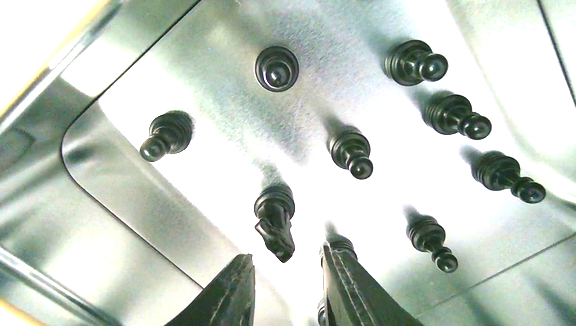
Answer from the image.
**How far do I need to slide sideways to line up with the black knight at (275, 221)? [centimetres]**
0.8 to the left

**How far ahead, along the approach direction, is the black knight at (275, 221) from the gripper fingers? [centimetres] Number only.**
1.9

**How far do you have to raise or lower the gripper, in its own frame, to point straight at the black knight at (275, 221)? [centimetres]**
0.5 up

